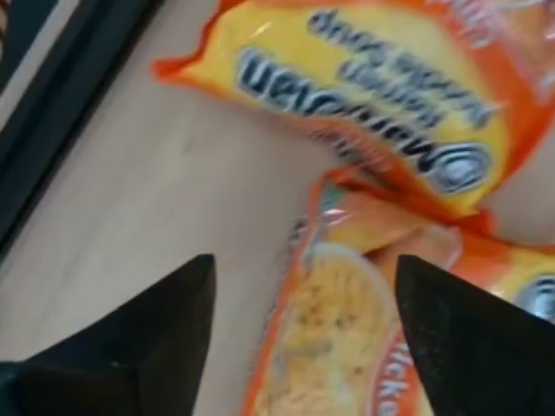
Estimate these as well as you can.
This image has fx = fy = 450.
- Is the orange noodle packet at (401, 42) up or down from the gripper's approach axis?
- Up.
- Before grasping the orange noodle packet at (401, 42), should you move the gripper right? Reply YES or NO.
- YES.
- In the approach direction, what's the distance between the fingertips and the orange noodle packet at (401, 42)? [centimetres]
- Roughly 6.0 centimetres.
